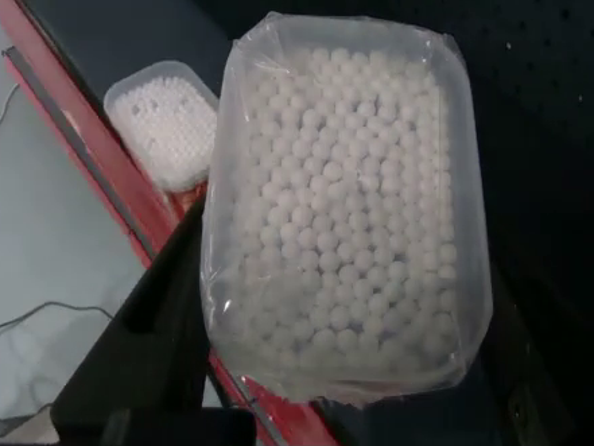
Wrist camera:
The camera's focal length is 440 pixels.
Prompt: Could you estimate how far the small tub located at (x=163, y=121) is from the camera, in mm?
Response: The depth is 278 mm.

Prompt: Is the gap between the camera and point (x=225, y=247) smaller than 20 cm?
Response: Yes.

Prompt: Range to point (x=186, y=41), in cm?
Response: Close to 42.5 cm.

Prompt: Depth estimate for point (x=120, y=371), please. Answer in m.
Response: Roughly 0.076 m.

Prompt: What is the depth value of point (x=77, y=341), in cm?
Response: That's 122.4 cm.

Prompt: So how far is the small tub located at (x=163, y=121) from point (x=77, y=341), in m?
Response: They're about 1.144 m apart.

